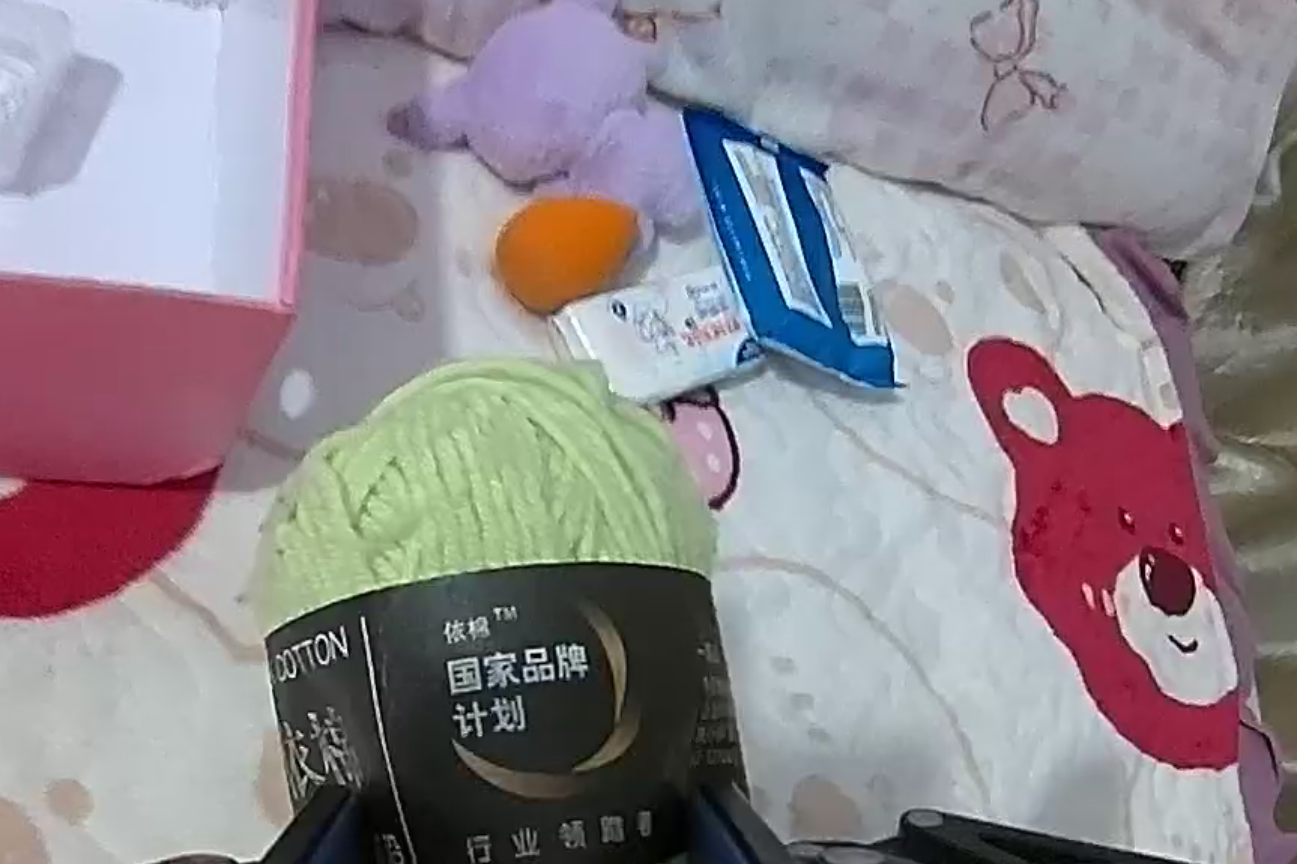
<question>Going by the photo, to move the light-green yarn ball to where the blue wipes pack at <798, 251> is, would you go right or left?</question>
<answer>right</answer>
<question>To get to the orange sponge in this view, which way must the blue wipes pack at <798, 251> slide, left or right?</question>
<answer>left</answer>
<question>If the purple plush toy at <580, 108> marks the destination, how far should the light-green yarn ball at <490, 529> travel left/right, up/down and forward/back as the camera sees it? In cm, please.</question>
<answer>2.8 to the right, then 16.2 up, then 24.4 forward</answer>
